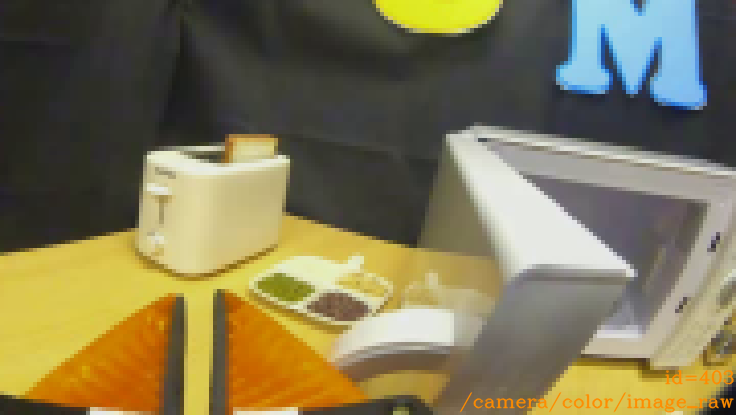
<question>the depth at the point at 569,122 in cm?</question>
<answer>71.9 cm</answer>
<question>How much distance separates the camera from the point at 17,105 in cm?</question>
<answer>59.8 cm</answer>
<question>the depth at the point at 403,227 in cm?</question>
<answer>84.8 cm</answer>
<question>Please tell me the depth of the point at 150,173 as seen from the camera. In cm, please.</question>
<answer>44.3 cm</answer>
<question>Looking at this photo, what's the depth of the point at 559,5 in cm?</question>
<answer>68.1 cm</answer>
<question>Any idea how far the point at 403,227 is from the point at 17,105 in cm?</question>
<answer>80.1 cm</answer>
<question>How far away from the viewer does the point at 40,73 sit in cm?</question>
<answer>61.7 cm</answer>
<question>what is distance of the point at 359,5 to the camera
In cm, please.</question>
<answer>79.5 cm</answer>
